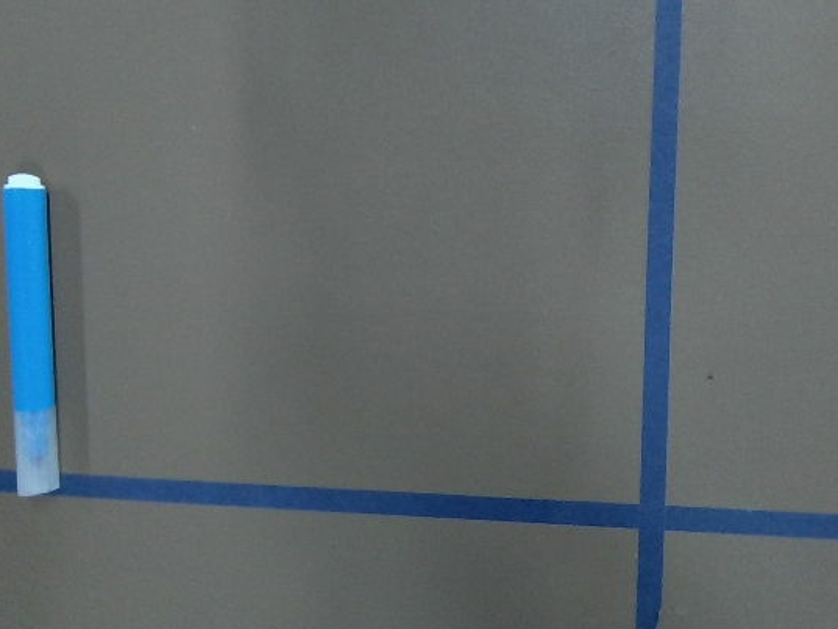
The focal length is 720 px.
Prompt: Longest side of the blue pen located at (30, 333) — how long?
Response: 5.3 inches

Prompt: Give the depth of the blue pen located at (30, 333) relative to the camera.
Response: 11.7 inches

